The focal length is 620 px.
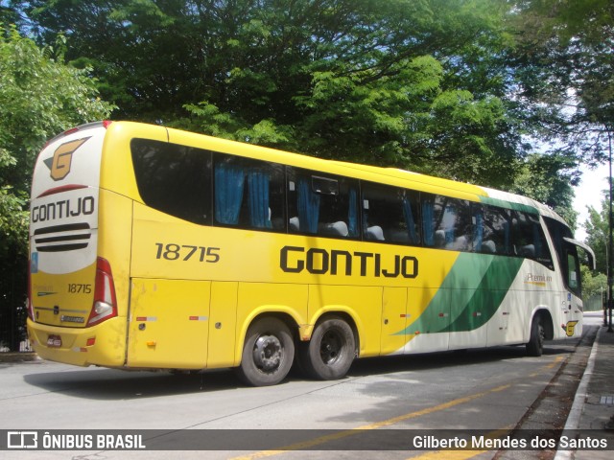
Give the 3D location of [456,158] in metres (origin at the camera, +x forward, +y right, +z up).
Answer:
(20.77, 4.98, 2.38)

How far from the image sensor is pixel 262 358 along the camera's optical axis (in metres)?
9.42

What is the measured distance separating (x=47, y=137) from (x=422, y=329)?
8.21 m

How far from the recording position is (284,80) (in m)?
17.8

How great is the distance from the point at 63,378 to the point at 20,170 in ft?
15.2

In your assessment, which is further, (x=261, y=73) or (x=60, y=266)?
(x=261, y=73)

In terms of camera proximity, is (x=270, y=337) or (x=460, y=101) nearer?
(x=270, y=337)

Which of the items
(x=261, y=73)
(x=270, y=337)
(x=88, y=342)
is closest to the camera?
(x=88, y=342)

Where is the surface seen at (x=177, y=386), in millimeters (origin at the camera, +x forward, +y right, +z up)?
(9625, -1995, -2425)

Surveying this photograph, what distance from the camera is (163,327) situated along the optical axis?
8141mm

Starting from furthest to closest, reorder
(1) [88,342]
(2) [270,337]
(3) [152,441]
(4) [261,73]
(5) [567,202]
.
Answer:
(5) [567,202] > (4) [261,73] > (2) [270,337] > (1) [88,342] > (3) [152,441]

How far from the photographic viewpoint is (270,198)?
956 cm

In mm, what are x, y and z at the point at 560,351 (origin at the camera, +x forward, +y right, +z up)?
(18281, 7452, -3564)

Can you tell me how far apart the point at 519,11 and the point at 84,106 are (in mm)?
9147

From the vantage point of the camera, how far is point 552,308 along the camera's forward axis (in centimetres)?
1614

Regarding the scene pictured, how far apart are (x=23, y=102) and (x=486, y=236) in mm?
9772

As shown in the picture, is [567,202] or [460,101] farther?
[567,202]

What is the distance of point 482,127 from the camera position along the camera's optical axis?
18.9 metres

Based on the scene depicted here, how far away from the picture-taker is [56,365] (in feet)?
40.5

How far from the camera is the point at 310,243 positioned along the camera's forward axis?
10023mm

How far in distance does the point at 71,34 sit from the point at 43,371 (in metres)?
10.7

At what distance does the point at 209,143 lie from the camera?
8945 mm

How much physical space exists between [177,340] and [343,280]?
332 cm
